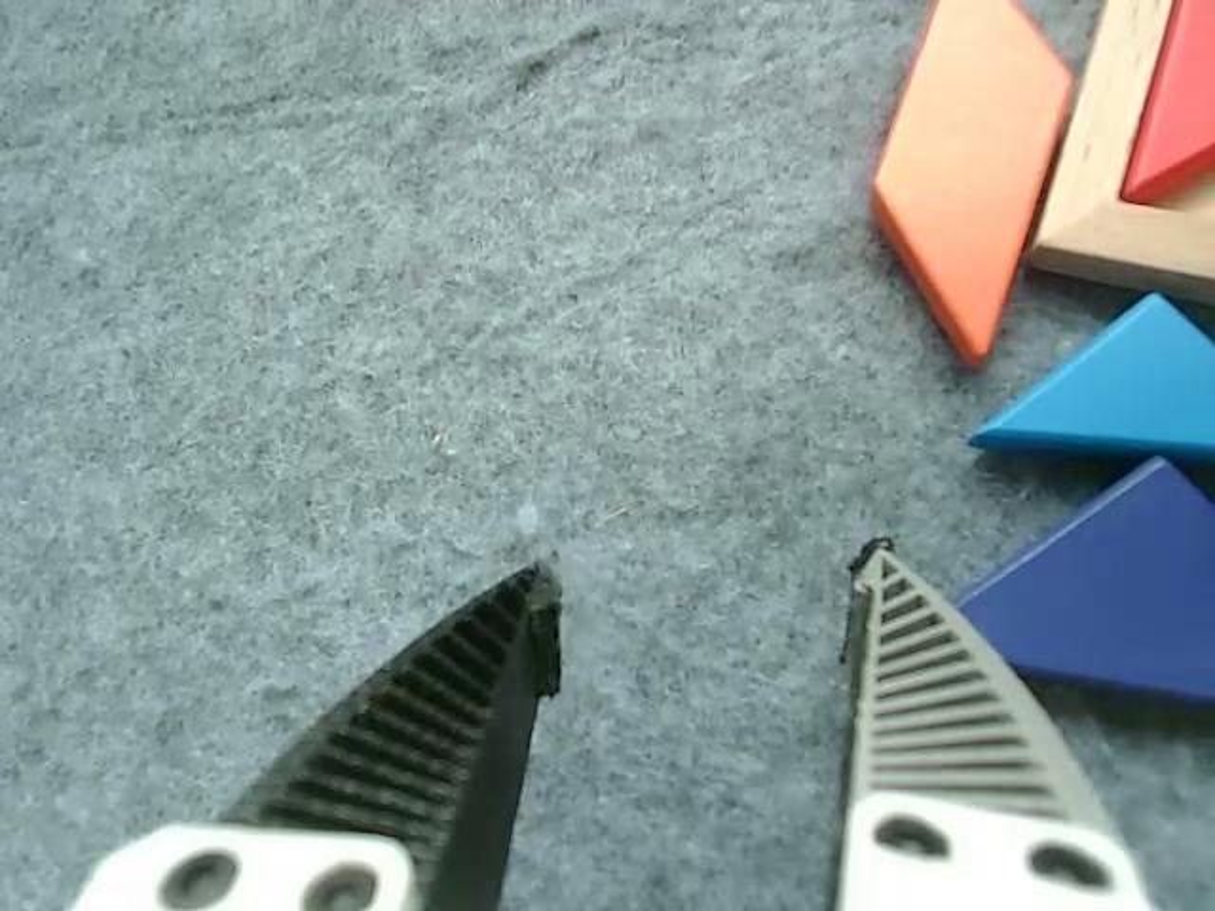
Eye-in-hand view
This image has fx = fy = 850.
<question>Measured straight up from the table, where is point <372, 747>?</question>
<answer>6.3cm.</answer>
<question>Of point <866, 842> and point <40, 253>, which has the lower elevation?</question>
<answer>Point <40, 253>.</answer>
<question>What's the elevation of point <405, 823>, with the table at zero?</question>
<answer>6.9cm.</answer>
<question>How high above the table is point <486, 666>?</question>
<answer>4.7cm.</answer>
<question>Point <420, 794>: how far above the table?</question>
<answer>6.6cm.</answer>
